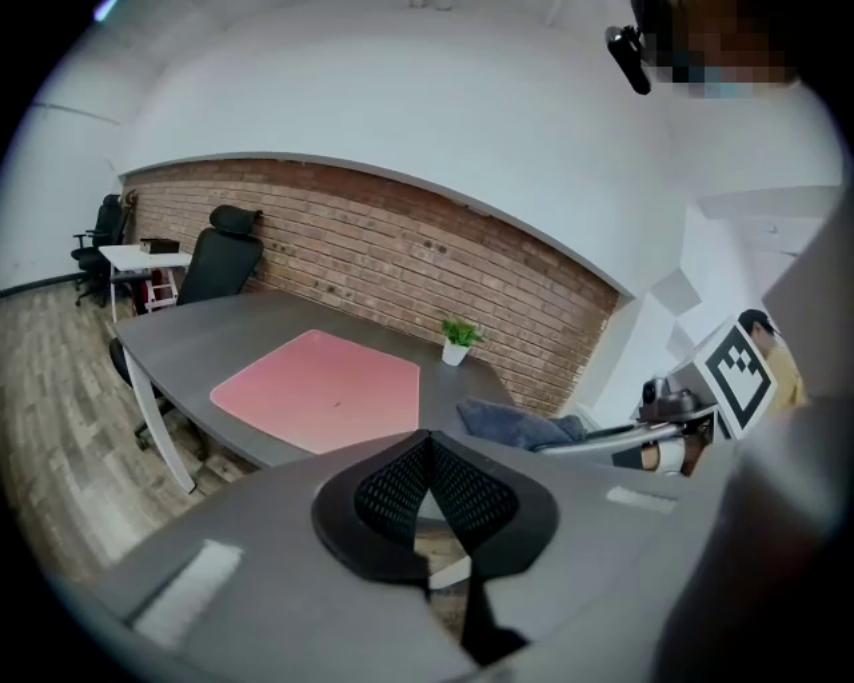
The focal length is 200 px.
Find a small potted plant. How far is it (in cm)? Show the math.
Pixel: (461, 335)
Endpoints: (462, 322), (462, 359)
Size in the image = 359 - 322 = 37 px
Real size ≈ 15.4 cm
Distance from the camera = focal length * real size / size in the image = 200 * 15.4 / 37 = 83.2 cm
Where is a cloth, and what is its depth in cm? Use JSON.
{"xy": [509, 426], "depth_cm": 14.6}
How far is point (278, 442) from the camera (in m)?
0.25
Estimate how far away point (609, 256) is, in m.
0.76
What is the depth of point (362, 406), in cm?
41.5
